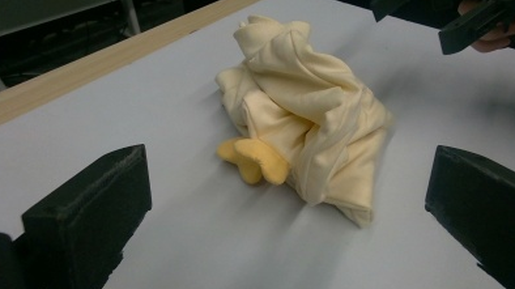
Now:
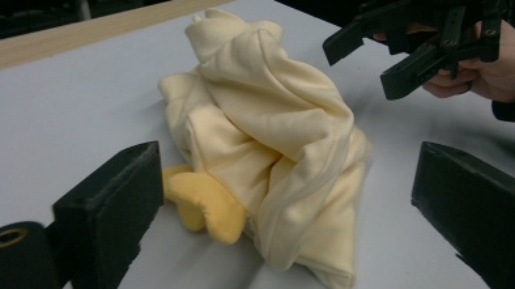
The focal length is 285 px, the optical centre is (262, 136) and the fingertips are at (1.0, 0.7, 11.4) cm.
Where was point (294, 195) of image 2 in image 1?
[320, 146]
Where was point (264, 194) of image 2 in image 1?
[301, 150]
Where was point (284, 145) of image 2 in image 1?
[313, 115]
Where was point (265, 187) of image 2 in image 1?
[302, 147]
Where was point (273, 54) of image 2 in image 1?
[302, 49]
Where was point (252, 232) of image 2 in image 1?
[294, 181]
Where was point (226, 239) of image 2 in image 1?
[276, 181]
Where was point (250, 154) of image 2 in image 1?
[290, 125]
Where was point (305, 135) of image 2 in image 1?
[326, 105]
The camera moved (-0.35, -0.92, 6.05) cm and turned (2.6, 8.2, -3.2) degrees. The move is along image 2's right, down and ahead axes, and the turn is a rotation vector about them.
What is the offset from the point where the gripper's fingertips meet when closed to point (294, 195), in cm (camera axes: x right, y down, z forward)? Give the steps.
Same point in image 1: (320, 146)
Lens distortion: small
Without the rotation = (320, 146) rotated by (-2.6, -8.2, 3.2) degrees = (278, 161)
Shift in y = 161 - 195 = -34 px
Pixels from centre = 161 - 136 = 25 px
Depth = (focal length * move down - pixels from centre * move ahead) / shift = (285 * (-0.92) - 25 * 6.05) / (-34) = (-262.2 - 151.25) / (-34) = -413.45 / (-34) = 12.2 cm
Right of the camera = (x - centre x) * depth / focal length = (294 - 262) * 12.2 / 285 = 1.4 cm
Down from the camera = (y - centre y) * depth / focal length = (195 - 136) * 12.2 / 285 = 2.5 cm
Offset = (right, down, depth) - fingertips = (1.4, 2.5, 12.2) - (1.0, 0.7, 11.4) = (0.4, 1.8, 0.8) cm
Between the fingers? no
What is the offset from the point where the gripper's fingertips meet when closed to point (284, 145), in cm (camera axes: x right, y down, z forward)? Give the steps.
Same point in image 1: (313, 115)
Lens distortion: small
Without the rotation = (313, 115) rotated by (-2.6, -8.2, 3.2) degrees = (272, 130)
Shift in y = 130 - 145 = -15 px
Pixels from centre = 130 - 136 = -6 px
Depth = (focal length * move down - pixels from centre * move ahead) / shift = (285 * (-0.92) - (-6) * 6.05) / (-15) = (-262.2 - (-36.3)) / (-15) = -225.9 / (-15) = 15.1 cm
Right of the camera = (x - centre x) * depth / focal length = (284 - 262) * 15.1 / 285 = 1.2 cm
Down from the camera = (y - centre y) * depth / focal length = (145 - 136) * 15.1 / 285 = 0.5 cm
Offset = (right, down, depth) - fingertips = (1.2, 0.5, 15.1) - (1.0, 0.7, 11.4) = (0.2, -0.2, 3.7) cm
Between the fingers? no
